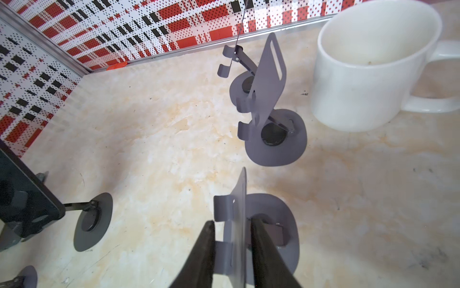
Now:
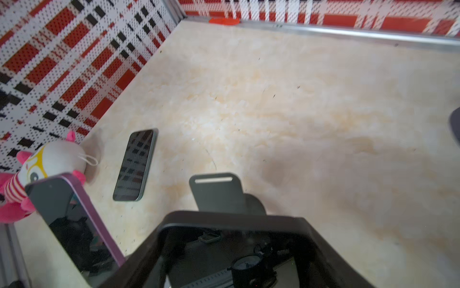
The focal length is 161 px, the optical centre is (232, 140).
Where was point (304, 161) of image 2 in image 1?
[144, 152]
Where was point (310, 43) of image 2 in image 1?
[163, 64]
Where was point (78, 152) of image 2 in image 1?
out of view
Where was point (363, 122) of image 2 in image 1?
[183, 108]
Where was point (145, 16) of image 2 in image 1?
[47, 80]
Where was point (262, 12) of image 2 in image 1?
[140, 52]
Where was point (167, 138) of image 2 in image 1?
[54, 175]
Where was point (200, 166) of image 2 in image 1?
[74, 188]
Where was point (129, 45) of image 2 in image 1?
[34, 107]
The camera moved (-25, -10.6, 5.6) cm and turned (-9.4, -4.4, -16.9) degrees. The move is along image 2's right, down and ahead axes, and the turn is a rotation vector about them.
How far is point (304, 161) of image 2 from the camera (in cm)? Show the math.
Same point in image 1: (144, 152)
Lens distortion: small
With the camera's turn undone = (144, 152) rotated by (9.4, 4.4, 16.9) degrees = (162, 102)
Shift in x = 162 - 304 = -142 px
Pixels from centre = 162 - 232 = -70 px
Depth = (focal length × move right - pixels from centre × move ahead) / shift = (161 × (-25) - (-70) × 5.6) / (-142) = (-4025 - (-392)) / (-142) = -3633 / (-142) = 25.6 cm
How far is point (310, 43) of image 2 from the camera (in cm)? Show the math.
Same point in image 1: (163, 64)
Lens distortion: small, but non-square pixels can throw off triangulation
Depth by eye ≈ 35.0 cm
